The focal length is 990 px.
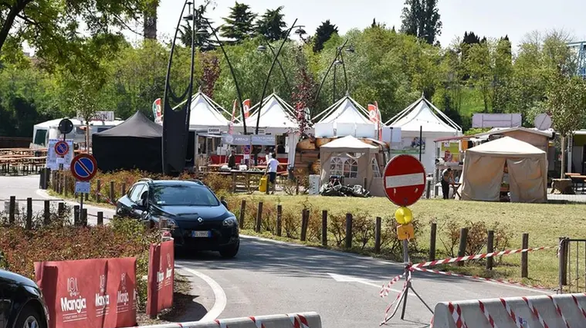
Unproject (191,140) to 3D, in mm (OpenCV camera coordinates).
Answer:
(-4938, -1131, 48433)

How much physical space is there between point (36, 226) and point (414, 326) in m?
9.78

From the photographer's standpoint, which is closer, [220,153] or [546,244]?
[546,244]

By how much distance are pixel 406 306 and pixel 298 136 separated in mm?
42458

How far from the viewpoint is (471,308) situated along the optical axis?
849 cm

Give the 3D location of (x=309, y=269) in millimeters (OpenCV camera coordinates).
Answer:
(303, 1889, 17732)

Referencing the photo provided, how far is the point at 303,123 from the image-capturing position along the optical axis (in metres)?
57.0

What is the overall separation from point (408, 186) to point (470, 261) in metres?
7.66

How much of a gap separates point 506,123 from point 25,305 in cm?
5824

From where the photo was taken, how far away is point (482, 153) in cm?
4018

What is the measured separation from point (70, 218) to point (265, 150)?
37.1 m

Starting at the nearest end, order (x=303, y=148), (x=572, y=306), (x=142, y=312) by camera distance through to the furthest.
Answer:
(x=572, y=306) → (x=142, y=312) → (x=303, y=148)

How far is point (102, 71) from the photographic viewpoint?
88.9 feet

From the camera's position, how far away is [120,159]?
144ft

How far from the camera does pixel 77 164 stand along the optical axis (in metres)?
21.4

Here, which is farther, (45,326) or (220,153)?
(220,153)

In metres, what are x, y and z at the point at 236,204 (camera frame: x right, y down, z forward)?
(-1.64, 1.19, 28.79)

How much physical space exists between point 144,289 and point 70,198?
2464 centimetres

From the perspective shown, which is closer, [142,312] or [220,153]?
[142,312]

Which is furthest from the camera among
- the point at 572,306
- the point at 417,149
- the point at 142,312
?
the point at 417,149

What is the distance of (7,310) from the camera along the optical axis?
738 centimetres

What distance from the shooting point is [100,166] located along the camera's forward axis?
44.8 metres

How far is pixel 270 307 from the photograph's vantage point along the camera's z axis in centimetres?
1278
